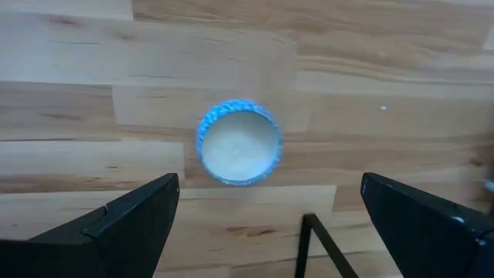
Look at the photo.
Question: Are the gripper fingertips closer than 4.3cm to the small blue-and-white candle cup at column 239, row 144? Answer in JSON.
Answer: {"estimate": false}

